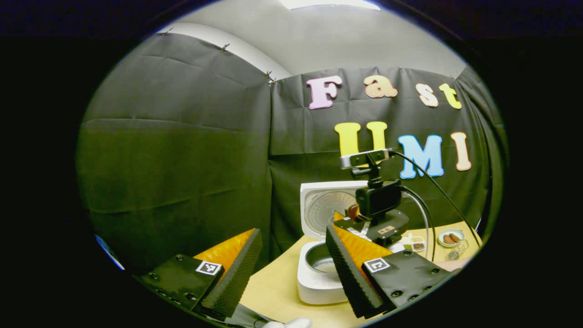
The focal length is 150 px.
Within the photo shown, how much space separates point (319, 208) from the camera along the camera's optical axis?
485mm

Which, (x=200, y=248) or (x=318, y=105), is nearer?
(x=200, y=248)

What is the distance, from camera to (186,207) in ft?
1.857

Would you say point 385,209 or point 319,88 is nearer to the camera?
point 385,209

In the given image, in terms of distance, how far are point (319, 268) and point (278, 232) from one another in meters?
0.735

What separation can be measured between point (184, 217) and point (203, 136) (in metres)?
0.502

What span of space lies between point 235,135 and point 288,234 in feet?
3.158

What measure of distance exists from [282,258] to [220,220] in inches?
17.48

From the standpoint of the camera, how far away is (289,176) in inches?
42.44

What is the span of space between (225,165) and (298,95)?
0.861 metres

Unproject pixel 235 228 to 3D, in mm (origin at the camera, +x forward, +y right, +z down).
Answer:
(797, -354, 447)

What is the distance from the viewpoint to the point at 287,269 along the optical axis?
0.405 m

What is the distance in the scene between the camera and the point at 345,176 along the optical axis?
3.050 ft

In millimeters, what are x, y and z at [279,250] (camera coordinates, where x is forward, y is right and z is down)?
(1111, -103, 874)

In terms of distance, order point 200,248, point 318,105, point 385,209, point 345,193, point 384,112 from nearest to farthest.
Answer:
point 385,209, point 345,193, point 200,248, point 384,112, point 318,105

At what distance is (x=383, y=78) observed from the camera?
30.32 inches

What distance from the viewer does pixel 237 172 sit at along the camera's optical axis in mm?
874

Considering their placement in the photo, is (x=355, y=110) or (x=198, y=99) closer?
(x=198, y=99)

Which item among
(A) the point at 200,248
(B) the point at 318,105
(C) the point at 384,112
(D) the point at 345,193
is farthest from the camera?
(B) the point at 318,105

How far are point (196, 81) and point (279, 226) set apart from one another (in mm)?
1329

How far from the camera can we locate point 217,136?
75.6 cm

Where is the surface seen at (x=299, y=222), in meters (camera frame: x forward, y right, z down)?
(1.051, 0.064, 0.504)

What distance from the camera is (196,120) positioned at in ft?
2.064
